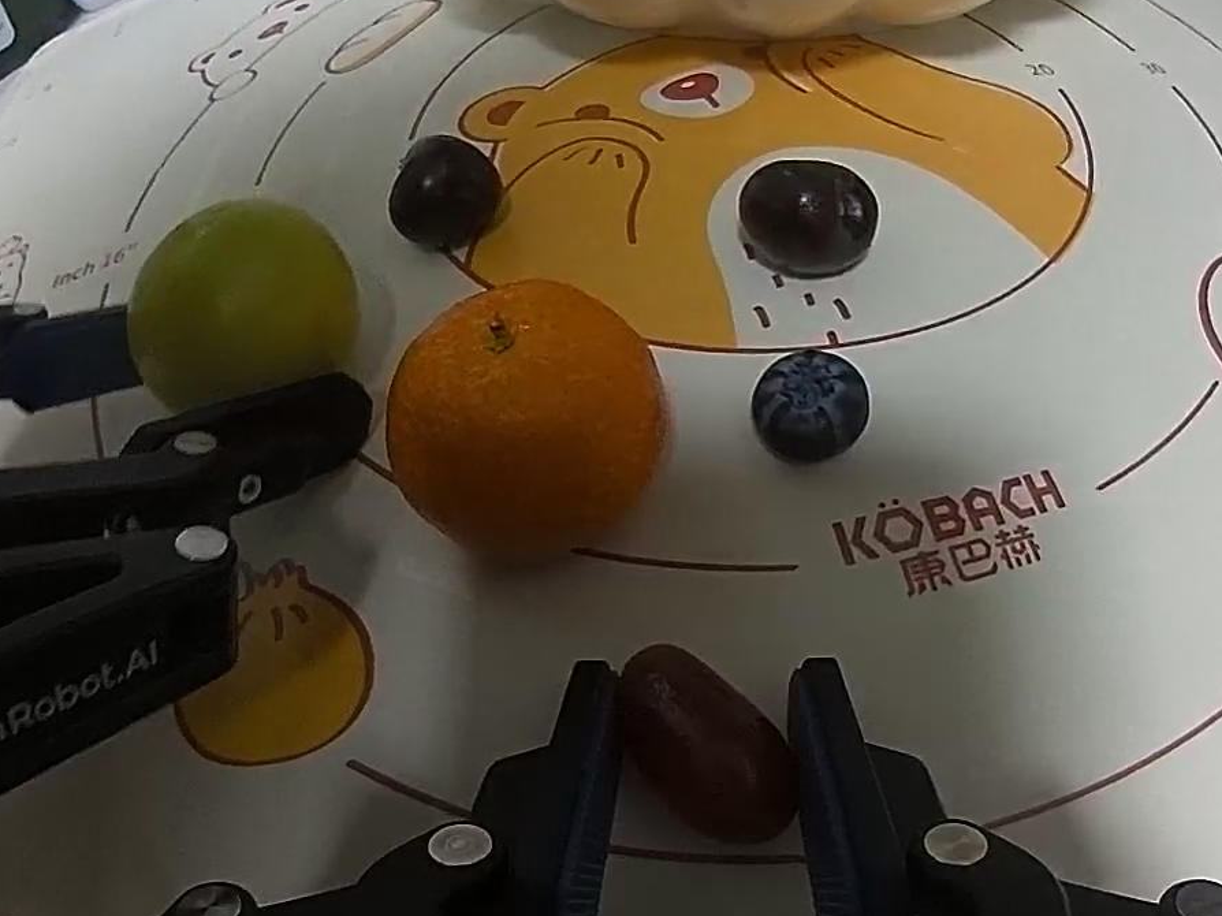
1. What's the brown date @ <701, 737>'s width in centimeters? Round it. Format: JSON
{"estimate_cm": 2}
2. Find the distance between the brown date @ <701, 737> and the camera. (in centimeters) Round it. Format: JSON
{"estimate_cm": 11}
